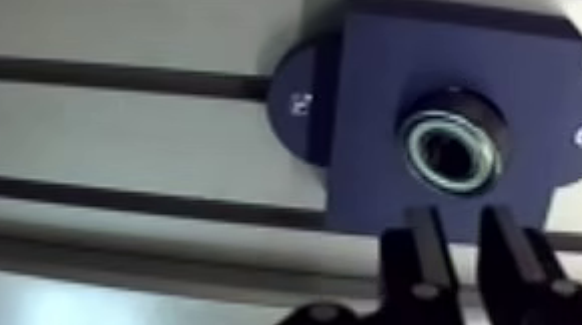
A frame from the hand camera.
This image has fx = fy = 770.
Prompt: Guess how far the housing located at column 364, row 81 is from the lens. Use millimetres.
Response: 230

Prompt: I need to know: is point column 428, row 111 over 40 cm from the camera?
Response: no

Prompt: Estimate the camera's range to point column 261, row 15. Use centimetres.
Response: 24.9

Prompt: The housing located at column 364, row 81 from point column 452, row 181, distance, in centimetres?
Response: 4.1

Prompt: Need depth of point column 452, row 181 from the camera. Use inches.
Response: 9.2

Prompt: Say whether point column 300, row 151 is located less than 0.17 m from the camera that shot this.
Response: no

